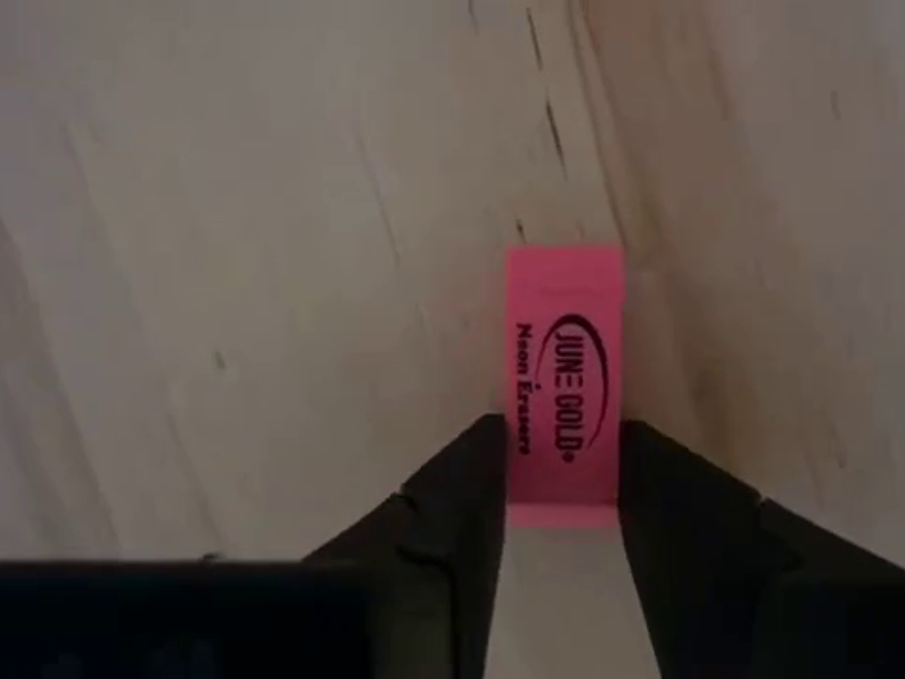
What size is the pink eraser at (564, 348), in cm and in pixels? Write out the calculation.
Physical size: about 4.4 cm
Edges: (564, 248), (564, 525)
Size in the image = 525 - 248 = 277 px
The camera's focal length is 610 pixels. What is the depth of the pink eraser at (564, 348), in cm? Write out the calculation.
Distance from the camera = focal length * physical size / size in the image = 610 * 4.4 / 277 = 9.7 cm
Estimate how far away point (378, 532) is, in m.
0.07
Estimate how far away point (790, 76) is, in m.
0.09
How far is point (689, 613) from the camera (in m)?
0.07
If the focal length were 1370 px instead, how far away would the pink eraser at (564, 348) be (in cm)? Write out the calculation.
Distance from the camera = focal length * physical size / size in the image = 1370 * 4.4 / 277 = 21.8 cm
